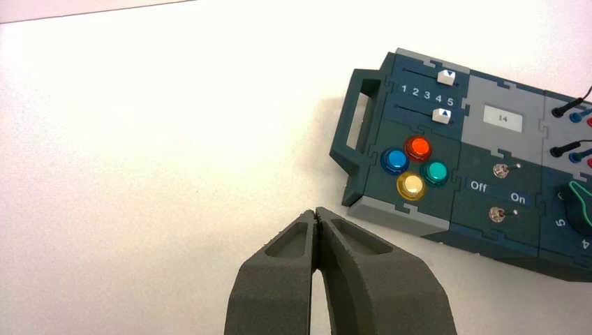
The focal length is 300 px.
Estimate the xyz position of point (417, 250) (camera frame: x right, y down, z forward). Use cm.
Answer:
(16.4, 10.9, 40.3)

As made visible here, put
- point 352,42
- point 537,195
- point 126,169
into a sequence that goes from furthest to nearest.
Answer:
point 352,42 → point 126,169 → point 537,195

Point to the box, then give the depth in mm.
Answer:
(489, 154), 360 mm

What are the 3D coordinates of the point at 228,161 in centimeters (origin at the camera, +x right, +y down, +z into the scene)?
(-9.4, -1.0, 42.6)

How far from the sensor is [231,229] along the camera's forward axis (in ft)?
1.306

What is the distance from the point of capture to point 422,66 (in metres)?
0.394

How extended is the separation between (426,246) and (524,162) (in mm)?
156

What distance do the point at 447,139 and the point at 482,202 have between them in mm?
83

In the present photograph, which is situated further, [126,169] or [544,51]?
[544,51]

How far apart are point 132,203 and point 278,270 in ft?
1.264

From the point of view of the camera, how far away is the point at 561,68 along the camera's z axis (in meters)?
0.508

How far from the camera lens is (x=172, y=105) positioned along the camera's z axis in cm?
44.8

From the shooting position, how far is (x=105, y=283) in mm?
370

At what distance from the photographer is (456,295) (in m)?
0.388

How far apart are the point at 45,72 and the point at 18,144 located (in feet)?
0.393

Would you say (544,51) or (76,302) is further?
(544,51)

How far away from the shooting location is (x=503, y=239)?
0.328 metres

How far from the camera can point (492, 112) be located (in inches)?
14.92
